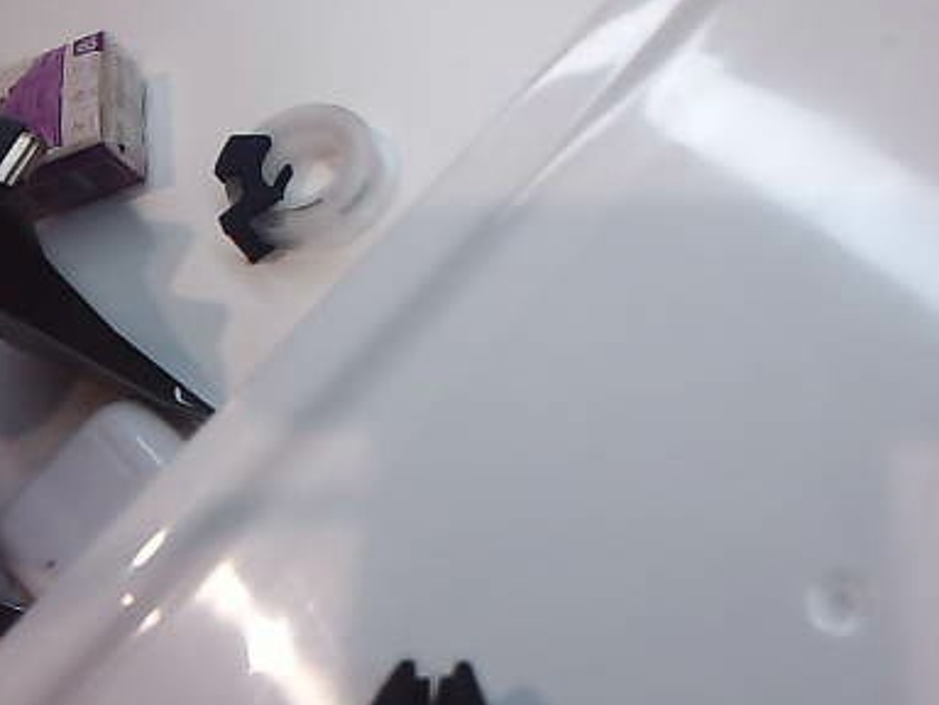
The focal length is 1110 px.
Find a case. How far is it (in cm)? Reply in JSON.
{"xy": [79, 500], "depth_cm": 30.7}
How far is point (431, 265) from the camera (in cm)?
33.0
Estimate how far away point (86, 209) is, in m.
0.390
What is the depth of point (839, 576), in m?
0.251
